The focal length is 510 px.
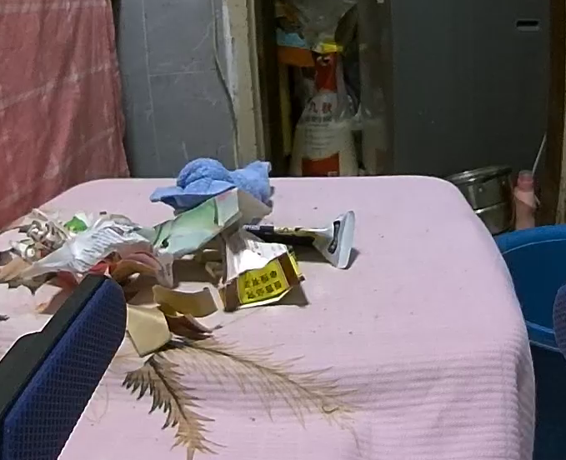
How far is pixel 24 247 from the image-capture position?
1.347 ft

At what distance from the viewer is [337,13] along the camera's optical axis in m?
1.979

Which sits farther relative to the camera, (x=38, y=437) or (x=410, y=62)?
(x=410, y=62)

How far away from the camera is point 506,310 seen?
0.989 feet

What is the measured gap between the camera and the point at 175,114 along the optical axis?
98.1 cm

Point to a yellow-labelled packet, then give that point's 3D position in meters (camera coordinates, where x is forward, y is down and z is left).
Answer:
(266, 282), at (0.334, 0.035, 0.011)

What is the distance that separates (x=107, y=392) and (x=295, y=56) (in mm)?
1656

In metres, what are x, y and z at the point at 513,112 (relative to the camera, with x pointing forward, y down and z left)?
(1.322, -0.316, -0.652)

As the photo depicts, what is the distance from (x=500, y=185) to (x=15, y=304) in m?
1.121

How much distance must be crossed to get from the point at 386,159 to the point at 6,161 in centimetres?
117.2

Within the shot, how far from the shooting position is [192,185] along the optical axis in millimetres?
446

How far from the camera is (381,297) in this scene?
337 mm

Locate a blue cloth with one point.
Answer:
(214, 180)

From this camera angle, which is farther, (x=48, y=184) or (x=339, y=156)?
(x=339, y=156)

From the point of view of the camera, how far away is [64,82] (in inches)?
26.24

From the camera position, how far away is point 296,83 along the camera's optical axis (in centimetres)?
190.5

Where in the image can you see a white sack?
(327, 128)

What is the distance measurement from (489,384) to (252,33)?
2.819 feet

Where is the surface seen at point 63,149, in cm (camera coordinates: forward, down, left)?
(66.7, -10.1, 30.9)
